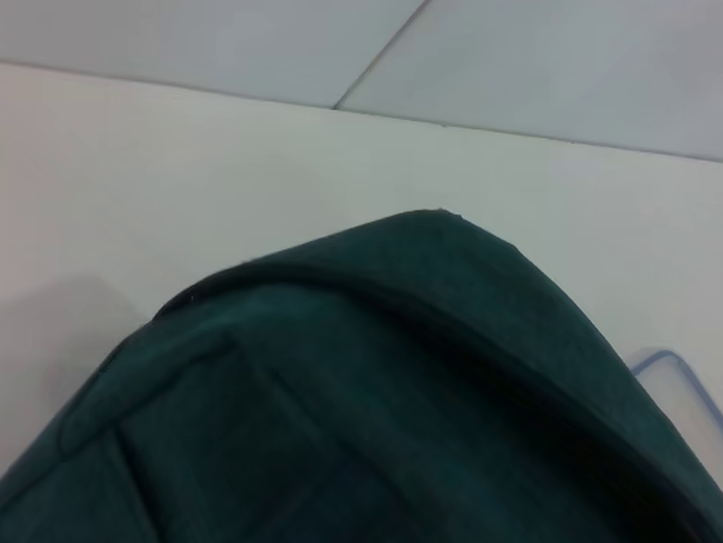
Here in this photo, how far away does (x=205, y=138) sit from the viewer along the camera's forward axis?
430 mm

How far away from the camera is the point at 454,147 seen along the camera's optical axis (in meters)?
0.548

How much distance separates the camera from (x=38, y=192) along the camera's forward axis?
1.191 feet

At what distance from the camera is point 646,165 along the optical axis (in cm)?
68.3

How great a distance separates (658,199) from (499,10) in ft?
0.910

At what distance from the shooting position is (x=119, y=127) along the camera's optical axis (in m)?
0.402

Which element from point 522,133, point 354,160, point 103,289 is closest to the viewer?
point 103,289

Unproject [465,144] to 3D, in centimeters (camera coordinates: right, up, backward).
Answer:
(6.8, 8.3, -55.7)

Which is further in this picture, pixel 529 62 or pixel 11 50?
pixel 529 62

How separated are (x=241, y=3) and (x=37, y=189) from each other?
0.123 m

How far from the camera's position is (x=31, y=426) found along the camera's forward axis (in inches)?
12.48

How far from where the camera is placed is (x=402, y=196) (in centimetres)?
49.7

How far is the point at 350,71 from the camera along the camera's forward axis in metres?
0.465

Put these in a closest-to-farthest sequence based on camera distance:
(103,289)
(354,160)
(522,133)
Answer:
(103,289) < (354,160) < (522,133)

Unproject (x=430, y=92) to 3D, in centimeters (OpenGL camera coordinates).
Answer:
(4.1, 10.7, -51.0)

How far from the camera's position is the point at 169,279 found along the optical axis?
379mm

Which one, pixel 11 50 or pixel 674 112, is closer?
pixel 11 50

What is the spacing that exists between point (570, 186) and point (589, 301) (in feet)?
0.307

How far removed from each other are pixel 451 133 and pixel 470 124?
0.016 meters

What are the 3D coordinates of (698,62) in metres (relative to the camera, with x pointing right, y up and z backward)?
(0.224, 0.139, -0.576)

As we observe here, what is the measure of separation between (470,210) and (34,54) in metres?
0.263

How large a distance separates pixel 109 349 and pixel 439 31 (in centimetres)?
24.0

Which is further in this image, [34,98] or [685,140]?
[685,140]
